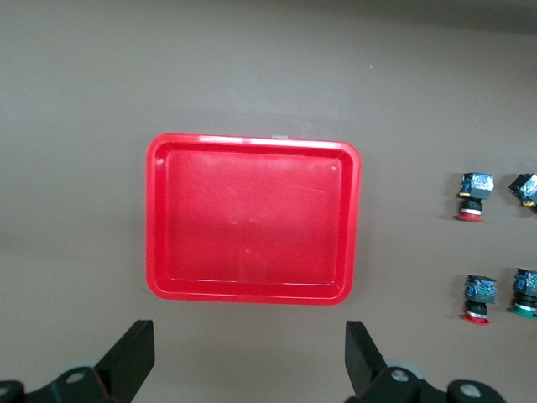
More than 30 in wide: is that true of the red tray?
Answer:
nope
